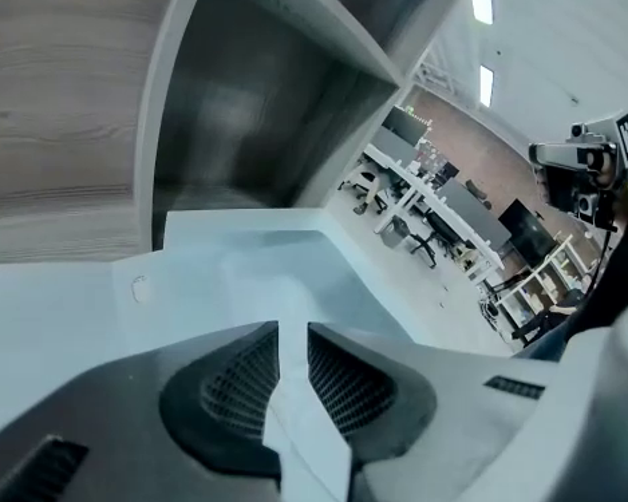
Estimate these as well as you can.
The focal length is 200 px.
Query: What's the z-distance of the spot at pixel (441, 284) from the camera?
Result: 2.49 meters from the camera.
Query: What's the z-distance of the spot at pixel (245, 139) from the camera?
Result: 0.28 meters from the camera.
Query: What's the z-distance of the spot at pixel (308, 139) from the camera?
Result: 0.32 meters from the camera.
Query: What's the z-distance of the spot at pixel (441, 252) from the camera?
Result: 3.29 meters from the camera.
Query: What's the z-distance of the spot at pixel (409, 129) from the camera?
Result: 1.90 meters from the camera.
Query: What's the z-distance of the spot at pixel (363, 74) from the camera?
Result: 0.23 meters from the camera.
